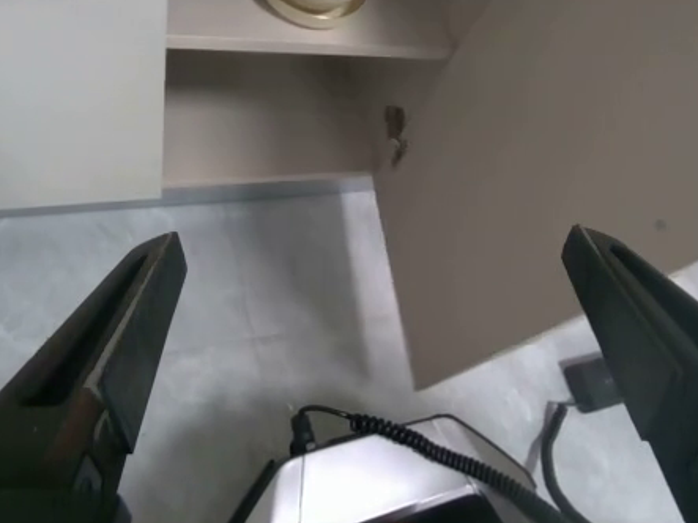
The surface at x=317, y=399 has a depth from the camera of 86 cm.
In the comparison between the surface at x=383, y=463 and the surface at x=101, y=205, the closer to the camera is the surface at x=383, y=463.
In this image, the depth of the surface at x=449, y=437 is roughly 66 cm.
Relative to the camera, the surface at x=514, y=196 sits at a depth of 60 cm.
